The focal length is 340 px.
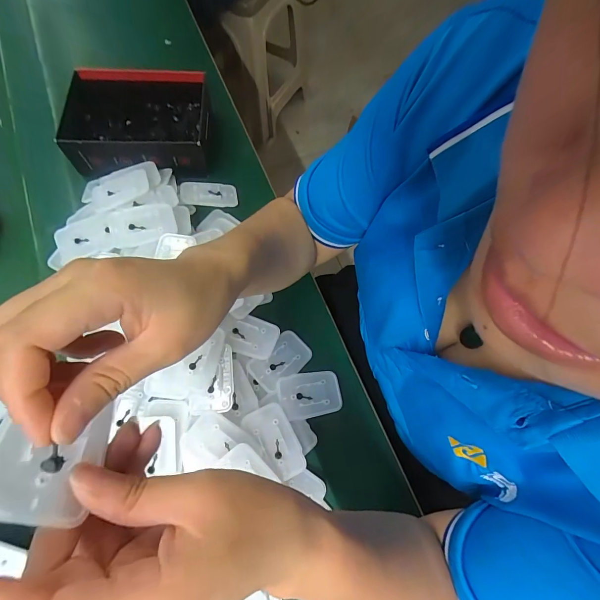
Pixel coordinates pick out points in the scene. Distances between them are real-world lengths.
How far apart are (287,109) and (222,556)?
159.9cm

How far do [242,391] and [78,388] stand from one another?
0.729ft

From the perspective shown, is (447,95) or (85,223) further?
(85,223)

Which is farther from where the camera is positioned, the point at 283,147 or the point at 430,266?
the point at 283,147

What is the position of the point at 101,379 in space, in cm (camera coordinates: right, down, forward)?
(-8.6, 3.5, 14.9)

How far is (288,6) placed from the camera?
3.948ft

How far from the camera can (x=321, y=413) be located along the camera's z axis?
14.14 inches

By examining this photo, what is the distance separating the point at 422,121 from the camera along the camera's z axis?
0.736 feet

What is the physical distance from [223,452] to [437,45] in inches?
13.98

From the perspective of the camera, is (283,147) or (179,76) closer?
(179,76)

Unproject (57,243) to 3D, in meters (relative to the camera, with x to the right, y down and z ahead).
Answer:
(-0.285, -0.066, 0.404)

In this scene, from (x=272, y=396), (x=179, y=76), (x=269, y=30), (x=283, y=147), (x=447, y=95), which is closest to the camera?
(x=447, y=95)

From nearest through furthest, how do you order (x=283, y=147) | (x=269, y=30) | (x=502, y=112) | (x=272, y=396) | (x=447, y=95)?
(x=502, y=112) < (x=447, y=95) < (x=272, y=396) < (x=269, y=30) < (x=283, y=147)

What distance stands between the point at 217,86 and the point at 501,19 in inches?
18.22

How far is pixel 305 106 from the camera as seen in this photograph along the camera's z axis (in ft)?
5.14

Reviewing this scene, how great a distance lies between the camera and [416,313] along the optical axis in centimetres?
27.0

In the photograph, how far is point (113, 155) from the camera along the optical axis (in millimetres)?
421

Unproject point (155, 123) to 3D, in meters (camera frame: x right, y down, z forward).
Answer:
(-0.206, -0.252, 0.491)

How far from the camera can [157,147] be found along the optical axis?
0.41m

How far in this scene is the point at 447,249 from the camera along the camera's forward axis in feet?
0.69

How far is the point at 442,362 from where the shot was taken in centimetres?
23.9

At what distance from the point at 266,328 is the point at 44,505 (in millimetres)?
256

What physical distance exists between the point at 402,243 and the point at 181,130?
37.3 centimetres
